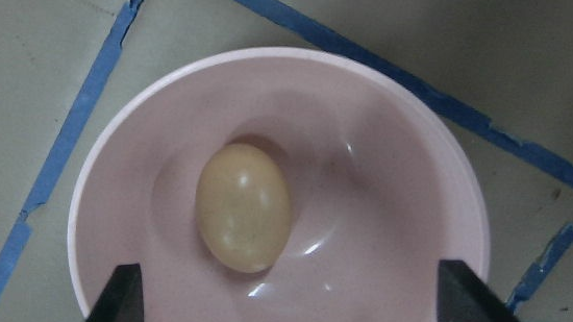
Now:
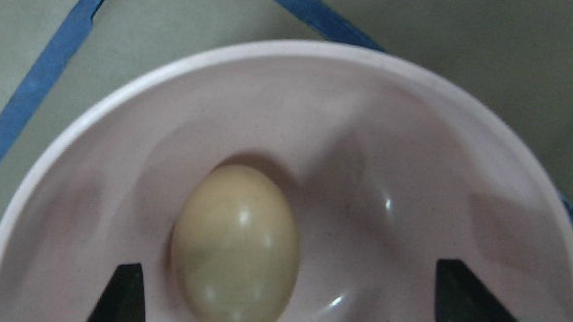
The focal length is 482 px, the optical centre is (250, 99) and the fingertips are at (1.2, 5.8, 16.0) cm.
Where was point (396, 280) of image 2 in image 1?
[372, 215]
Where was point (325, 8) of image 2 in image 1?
[295, 13]
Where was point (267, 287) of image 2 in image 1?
[267, 229]
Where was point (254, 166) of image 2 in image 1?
[251, 141]
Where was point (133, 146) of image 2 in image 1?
[160, 134]
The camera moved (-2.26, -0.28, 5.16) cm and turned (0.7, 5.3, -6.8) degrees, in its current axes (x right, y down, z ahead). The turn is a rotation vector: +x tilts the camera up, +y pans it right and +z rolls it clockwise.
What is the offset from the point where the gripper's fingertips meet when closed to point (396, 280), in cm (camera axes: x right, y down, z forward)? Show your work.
In image 1: (372, 215)
Lens distortion: small
Corrected for the turn = (372, 215) rotated by (-0.7, -5.3, 6.8) degrees = (311, 230)
Parallax in x = 311 - 396 = -85 px
Pixels from centre = 311 - 250 = 61 px
Depth = (focal length * move right - pixels from centre * move ahead) / parallax = (482 * (-2.26) - 61 * 5.16) / (-85) = (-1089.32 - 314.76) / (-85) = -1404.08 / (-85) = 16.5 cm
Right of the camera = (x - centre x) * depth / focal length = (396 - 250) * 16.5 / 482 = 5.0 cm
Down from the camera = (y - centre y) * depth / focal length = (280 - 99) * 16.5 / 482 = 6.2 cm
From the fingertips = (right, down, depth) - fingertips = (5.0, 6.2, 16.5) - (1.2, 5.8, 16.0) = (3.8, 0.4, 0.5) cm
Would closing now pinch that exact spot? maybe
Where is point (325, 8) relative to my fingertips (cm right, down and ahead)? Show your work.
In image 1: (295, 13)
Lens distortion: small
Corrected for the turn = (295, 13) rotated by (-0.7, -5.3, 6.8) degrees = (260, 23)
Parallax in x = 260 - 325 = -65 px
Pixels from centre = 260 - 250 = 10 px
Depth = (focal length * move right - pixels from centre * move ahead) / parallax = (482 * (-2.26) - 10 * 5.16) / (-65) = (-1089.32 - 51.6) / (-65) = -1140.92 / (-65) = 17.6 cm
Right of the camera = (x - centre x) * depth / focal length = (325 - 250) * 17.6 / 482 = 2.7 cm
Down from the camera = (y - centre y) * depth / focal length = (8 - 99) * 17.6 / 482 = -3.3 cm
From the fingertips = (right, down, depth) - fingertips = (2.7, -3.3, 17.6) - (1.2, 5.8, 16.0) = (1.5, -9.1, 1.6) cm
Would closing now pinch that exact spot? no
